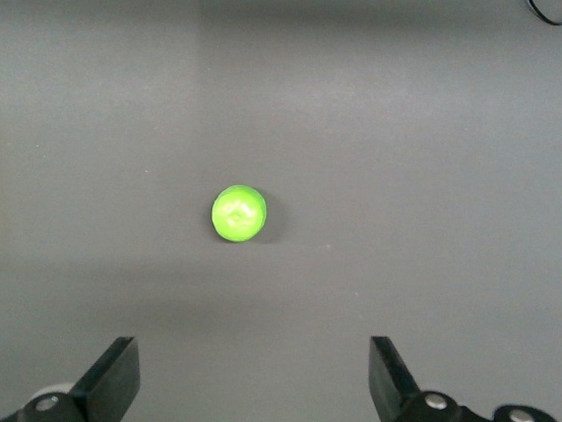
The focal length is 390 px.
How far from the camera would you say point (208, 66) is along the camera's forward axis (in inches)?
21.96

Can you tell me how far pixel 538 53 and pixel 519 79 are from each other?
43mm

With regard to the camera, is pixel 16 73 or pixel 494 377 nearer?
pixel 16 73

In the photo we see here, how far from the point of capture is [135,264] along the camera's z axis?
0.599 metres

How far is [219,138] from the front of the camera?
57.3cm

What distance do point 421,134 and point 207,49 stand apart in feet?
1.083

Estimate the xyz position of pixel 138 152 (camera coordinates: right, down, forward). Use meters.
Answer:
(-0.210, -0.087, 0.574)

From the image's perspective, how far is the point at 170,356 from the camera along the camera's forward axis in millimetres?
622

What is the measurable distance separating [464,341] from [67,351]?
634 millimetres

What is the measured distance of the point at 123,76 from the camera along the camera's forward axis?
0.558 m

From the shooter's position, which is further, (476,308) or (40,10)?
(476,308)

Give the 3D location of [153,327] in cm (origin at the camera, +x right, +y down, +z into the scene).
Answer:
(-20.1, 18.5, 61.4)

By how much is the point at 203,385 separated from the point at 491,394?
46.5 centimetres

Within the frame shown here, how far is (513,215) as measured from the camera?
593 millimetres

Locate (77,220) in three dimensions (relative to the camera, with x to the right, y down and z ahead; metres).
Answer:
(-0.309, 0.014, 0.588)

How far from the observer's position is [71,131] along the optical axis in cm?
56.9

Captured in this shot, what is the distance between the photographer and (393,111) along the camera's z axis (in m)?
0.570

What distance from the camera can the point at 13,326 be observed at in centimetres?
61.2

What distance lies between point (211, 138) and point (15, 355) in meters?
0.474

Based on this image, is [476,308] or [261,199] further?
[476,308]

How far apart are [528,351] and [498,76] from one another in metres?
0.427
